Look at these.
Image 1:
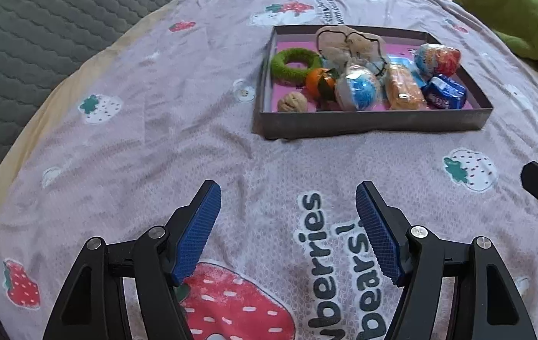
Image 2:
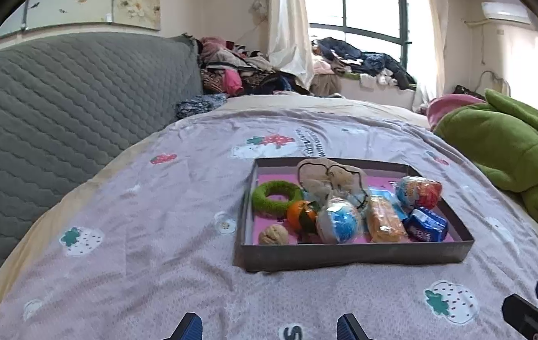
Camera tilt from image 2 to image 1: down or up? Down
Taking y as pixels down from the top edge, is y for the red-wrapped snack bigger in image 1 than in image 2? No
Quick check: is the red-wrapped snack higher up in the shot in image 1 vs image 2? Yes
